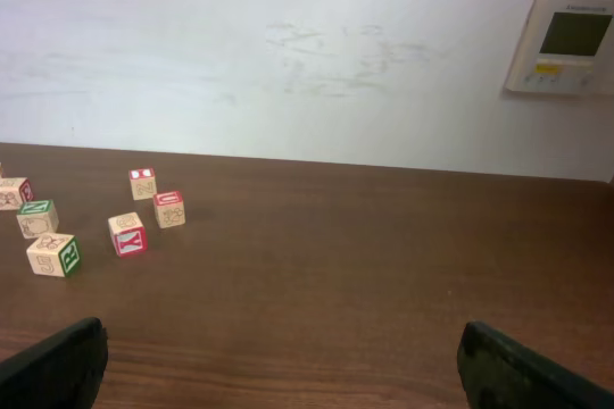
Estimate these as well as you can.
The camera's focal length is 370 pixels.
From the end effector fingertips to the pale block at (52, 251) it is 31.8 cm.
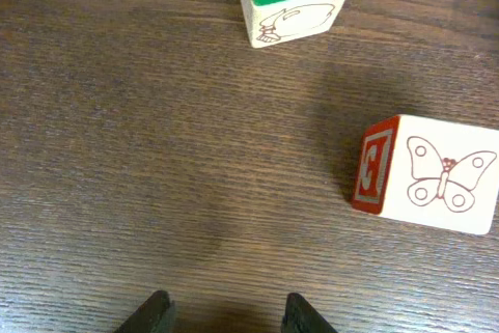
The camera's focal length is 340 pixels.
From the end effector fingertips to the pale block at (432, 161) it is 7.3 cm.
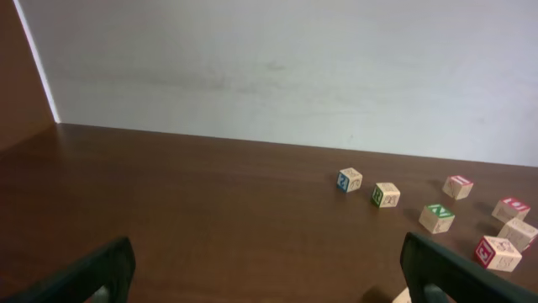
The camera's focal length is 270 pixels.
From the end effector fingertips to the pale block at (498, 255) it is 38.9 cm.
